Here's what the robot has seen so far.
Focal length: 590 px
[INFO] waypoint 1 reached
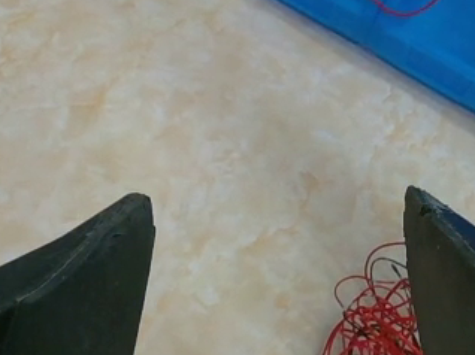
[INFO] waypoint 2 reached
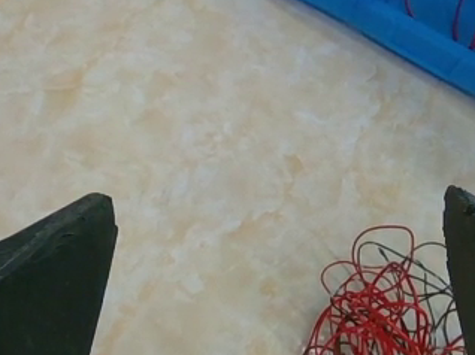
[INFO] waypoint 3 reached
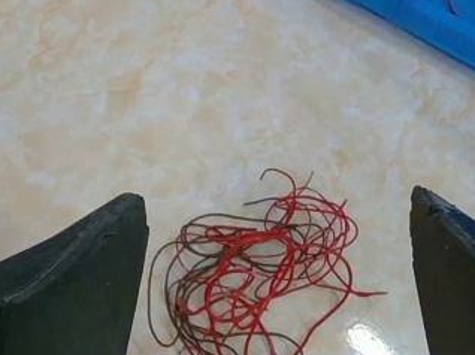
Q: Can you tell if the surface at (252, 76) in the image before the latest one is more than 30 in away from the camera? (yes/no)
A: No.
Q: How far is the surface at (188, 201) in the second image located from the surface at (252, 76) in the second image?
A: Around 5.6 in.
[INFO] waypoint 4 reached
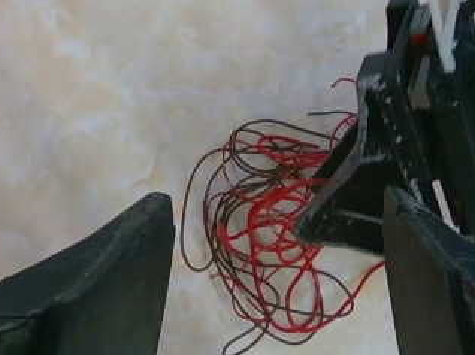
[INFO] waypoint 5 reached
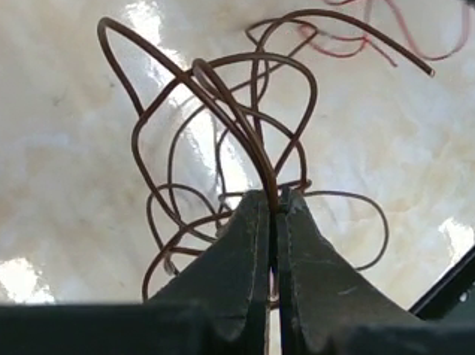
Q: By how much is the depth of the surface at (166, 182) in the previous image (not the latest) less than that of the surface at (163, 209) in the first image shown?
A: 3.5 in.
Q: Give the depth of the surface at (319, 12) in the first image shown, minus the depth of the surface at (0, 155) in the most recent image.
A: 14.0 in.
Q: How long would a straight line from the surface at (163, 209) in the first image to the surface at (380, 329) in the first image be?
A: Around 7.5 in.
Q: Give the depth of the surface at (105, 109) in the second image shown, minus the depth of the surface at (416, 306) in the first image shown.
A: 14.5 in.
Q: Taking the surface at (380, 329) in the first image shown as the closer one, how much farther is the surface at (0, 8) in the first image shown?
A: Around 6.2 in.
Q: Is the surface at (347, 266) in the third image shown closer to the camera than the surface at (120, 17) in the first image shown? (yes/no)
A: Yes.
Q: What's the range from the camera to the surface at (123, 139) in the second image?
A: Around 19.3 in.
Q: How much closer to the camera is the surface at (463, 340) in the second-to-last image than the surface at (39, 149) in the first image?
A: 16.3 in.
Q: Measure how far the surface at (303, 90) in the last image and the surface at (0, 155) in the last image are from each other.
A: Around 5.6 in.
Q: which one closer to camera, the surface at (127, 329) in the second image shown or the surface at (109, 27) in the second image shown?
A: The surface at (127, 329) in the second image shown.
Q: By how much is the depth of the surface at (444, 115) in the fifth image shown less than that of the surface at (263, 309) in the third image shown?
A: 4.7 in.
